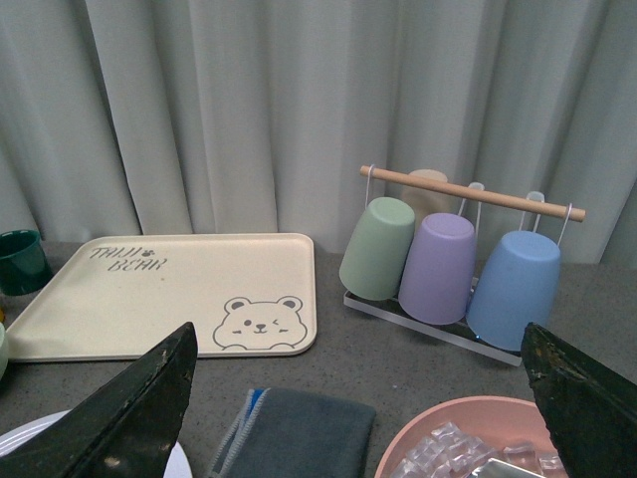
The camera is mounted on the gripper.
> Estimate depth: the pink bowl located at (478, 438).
Estimated at 29.3 cm.
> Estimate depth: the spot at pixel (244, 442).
Estimated at 35.2 cm.
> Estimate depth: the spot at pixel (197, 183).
Estimated at 63.2 cm.
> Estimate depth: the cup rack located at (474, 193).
Estimated at 48.5 cm.
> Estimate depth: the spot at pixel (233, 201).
Estimated at 63.0 cm.
